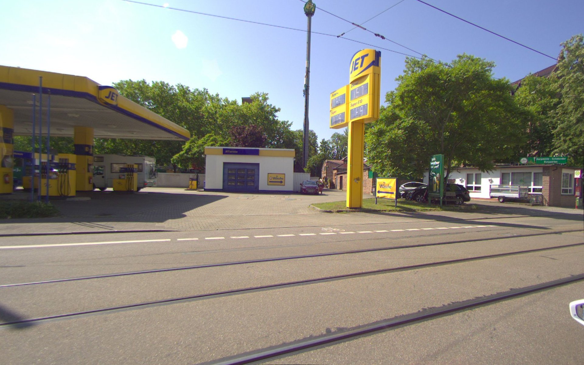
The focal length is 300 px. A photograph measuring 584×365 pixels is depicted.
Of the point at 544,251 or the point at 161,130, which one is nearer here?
the point at 544,251

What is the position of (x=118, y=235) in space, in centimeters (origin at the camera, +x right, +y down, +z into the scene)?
(-454, 127, 774)

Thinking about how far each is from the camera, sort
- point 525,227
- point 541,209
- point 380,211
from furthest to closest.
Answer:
point 541,209 → point 380,211 → point 525,227

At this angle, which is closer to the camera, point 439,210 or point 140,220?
point 140,220

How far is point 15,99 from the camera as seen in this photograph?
48.6ft

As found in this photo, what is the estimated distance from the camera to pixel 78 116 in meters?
19.3

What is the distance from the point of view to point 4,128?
15.6 metres

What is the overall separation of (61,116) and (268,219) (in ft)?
54.3

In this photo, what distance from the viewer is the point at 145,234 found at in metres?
8.00

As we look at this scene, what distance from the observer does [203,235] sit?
8208mm

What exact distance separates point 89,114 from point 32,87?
6.18 meters

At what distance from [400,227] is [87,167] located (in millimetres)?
22714

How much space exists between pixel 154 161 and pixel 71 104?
1131cm

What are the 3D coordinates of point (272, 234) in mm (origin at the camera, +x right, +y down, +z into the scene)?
(-599, 1339, 8403)

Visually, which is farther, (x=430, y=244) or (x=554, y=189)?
(x=554, y=189)

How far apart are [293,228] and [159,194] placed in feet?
46.6

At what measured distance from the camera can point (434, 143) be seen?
2109cm

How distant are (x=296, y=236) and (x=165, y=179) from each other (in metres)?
39.8

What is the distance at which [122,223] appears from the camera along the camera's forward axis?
9814 millimetres

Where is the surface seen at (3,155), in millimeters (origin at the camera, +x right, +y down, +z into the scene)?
(-15155, -1458, 15620)

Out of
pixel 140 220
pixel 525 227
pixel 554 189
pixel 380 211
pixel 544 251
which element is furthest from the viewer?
pixel 554 189

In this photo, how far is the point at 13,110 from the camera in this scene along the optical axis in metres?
17.8

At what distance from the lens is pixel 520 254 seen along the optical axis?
6830mm
